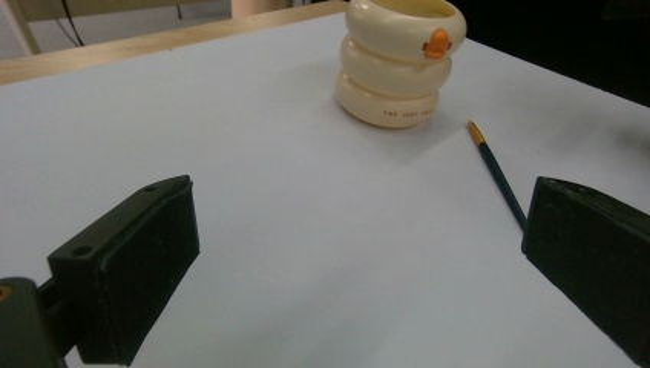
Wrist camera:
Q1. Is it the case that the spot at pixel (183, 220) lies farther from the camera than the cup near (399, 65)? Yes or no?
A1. No.

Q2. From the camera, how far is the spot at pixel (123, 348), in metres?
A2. 0.063m.

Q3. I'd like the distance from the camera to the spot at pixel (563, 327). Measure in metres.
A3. 0.195m.

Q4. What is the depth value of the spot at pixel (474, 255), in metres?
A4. 0.224m.

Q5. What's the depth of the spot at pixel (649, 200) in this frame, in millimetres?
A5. 292mm.

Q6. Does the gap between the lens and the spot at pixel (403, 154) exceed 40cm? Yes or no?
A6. No.

